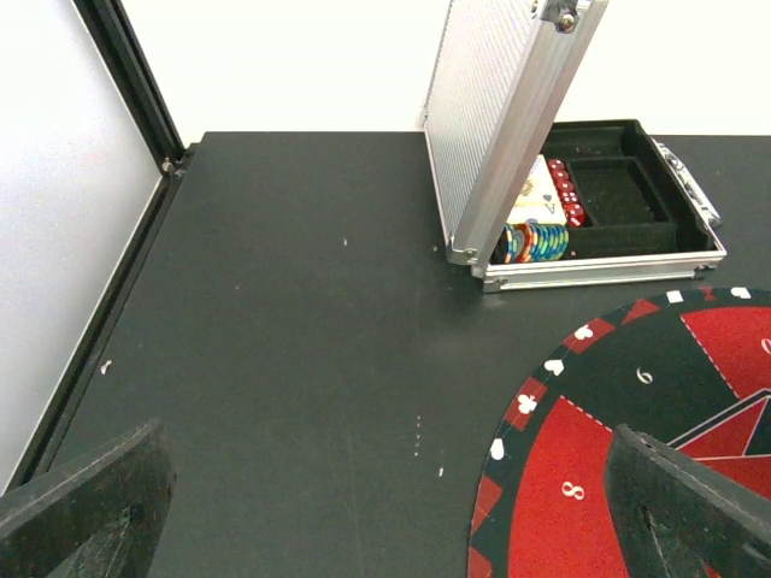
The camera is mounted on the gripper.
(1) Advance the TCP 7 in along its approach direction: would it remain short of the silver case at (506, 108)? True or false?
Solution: True
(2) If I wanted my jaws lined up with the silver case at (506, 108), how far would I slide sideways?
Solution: Looks like 2.6 in to the right.
